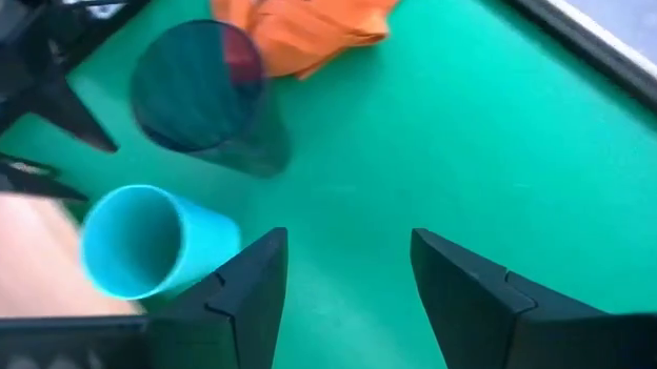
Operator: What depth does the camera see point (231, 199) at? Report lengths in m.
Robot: The camera is 0.366 m from point (231, 199).
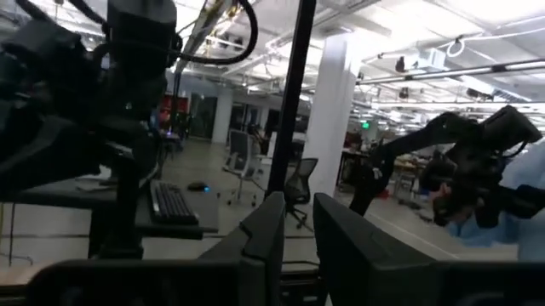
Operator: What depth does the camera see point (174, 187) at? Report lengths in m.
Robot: The camera is 1.246 m from point (174, 187).
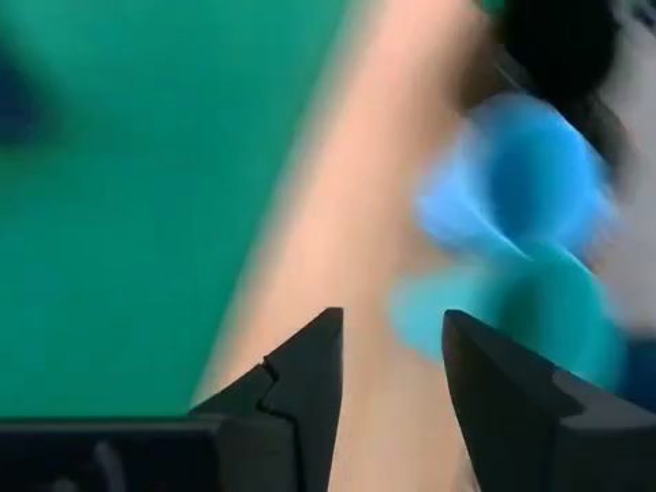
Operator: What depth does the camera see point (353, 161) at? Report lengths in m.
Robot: The camera is 0.323 m from point (353, 161).
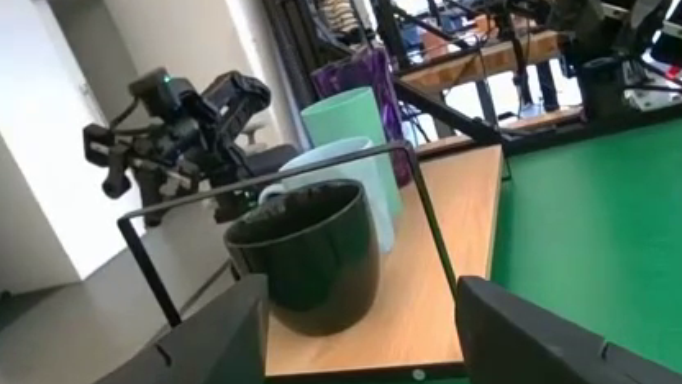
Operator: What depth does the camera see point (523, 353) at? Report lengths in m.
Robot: The camera is 0.078 m from point (523, 353).
